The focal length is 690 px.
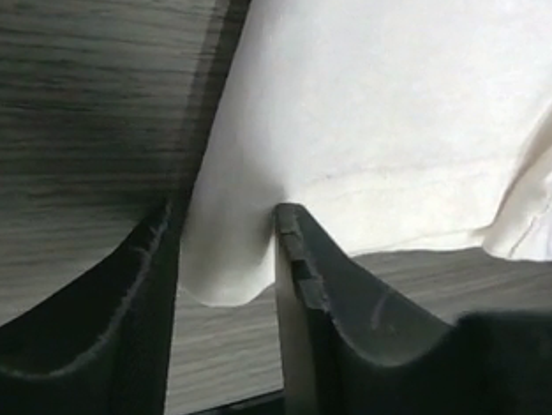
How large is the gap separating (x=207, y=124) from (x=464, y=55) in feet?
0.245

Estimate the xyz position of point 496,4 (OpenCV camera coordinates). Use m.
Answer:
(0.056, -0.051, 0.173)

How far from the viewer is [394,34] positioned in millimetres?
157

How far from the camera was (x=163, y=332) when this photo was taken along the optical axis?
0.390 ft

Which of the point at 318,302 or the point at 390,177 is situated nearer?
the point at 318,302

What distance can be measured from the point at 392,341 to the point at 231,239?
8.2cm

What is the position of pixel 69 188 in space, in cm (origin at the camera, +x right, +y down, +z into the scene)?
(-4.0, -0.4, 13.2)

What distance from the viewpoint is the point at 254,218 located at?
15.7 cm

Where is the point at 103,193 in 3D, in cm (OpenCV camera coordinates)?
(-3.5, -0.3, 13.8)

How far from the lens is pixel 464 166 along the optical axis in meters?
0.204

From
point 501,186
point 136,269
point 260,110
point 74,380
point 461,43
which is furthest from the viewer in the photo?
point 501,186

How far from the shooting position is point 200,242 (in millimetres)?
154

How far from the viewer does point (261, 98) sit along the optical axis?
0.462ft

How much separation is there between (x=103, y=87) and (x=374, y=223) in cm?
9.2

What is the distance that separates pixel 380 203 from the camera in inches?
7.39

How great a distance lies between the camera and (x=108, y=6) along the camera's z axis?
11.5 centimetres

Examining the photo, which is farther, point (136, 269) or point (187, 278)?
point (187, 278)

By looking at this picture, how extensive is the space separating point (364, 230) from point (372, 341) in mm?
114

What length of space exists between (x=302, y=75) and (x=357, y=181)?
41mm

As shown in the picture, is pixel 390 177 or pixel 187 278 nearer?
pixel 187 278

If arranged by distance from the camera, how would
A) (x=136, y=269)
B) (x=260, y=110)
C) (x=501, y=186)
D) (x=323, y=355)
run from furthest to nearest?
(x=501, y=186) → (x=260, y=110) → (x=136, y=269) → (x=323, y=355)

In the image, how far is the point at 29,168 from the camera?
125 millimetres

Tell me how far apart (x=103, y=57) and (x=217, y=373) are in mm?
107
